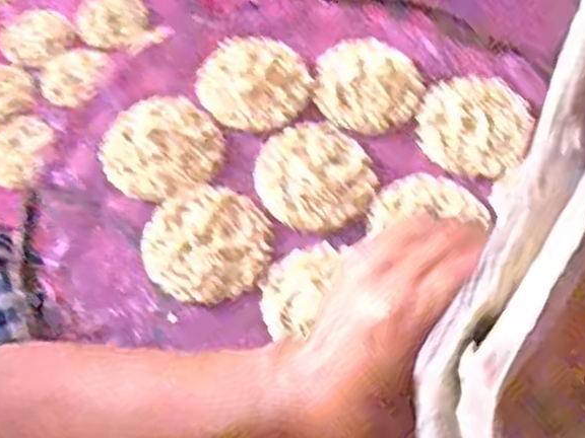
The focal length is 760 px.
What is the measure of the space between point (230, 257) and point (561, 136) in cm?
28.7

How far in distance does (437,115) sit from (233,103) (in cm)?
14.3

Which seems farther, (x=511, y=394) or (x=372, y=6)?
(x=372, y=6)

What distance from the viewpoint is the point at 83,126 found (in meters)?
0.538

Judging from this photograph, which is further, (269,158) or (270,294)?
(269,158)

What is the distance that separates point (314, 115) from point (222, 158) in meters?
0.071

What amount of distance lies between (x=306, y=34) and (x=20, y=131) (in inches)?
13.75

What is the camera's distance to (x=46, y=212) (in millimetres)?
487

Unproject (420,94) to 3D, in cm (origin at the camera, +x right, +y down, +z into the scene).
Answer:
(9.1, -8.8, 53.5)

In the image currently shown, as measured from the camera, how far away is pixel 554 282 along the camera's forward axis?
208 mm

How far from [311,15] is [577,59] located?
0.406 meters

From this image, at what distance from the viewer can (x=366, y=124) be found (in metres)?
0.526

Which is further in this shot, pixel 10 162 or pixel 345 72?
pixel 10 162

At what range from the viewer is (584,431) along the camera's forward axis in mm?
217

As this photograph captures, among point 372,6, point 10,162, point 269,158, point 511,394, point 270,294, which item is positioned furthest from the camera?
point 10,162

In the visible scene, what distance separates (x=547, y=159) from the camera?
0.218 meters

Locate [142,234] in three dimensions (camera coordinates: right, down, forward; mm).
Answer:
(-94, 10, 481)

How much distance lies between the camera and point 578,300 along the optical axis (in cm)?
20.6

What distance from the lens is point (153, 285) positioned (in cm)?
47.5

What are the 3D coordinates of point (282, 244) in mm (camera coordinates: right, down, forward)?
(-6, 16, 480)

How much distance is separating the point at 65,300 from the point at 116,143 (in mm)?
112

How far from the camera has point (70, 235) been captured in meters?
0.484

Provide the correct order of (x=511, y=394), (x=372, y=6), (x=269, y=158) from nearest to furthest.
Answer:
(x=511, y=394) → (x=269, y=158) → (x=372, y=6)
